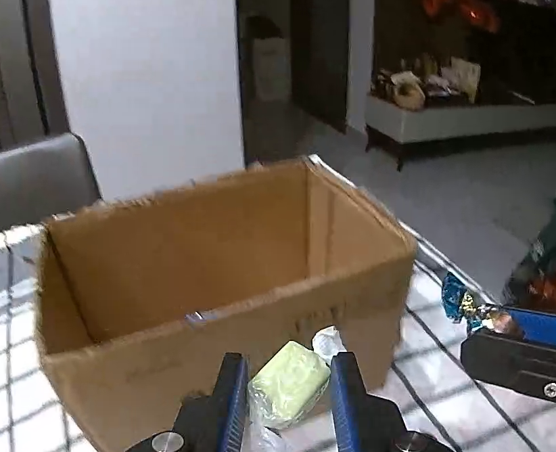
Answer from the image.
**Work out whether point (145, 245) or point (439, 231) is the more distant one. Return JSON.**
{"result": "point (439, 231)"}

**Estimate depth: point (254, 42). Use meters. Return JSON.**
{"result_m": 3.25}

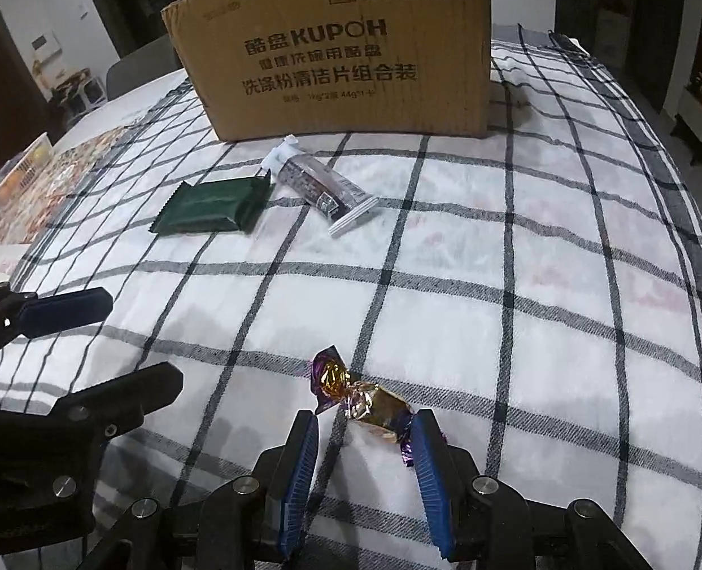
**Estimate depth: point (160, 305). Use meters. Return JSON.**
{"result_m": 0.19}

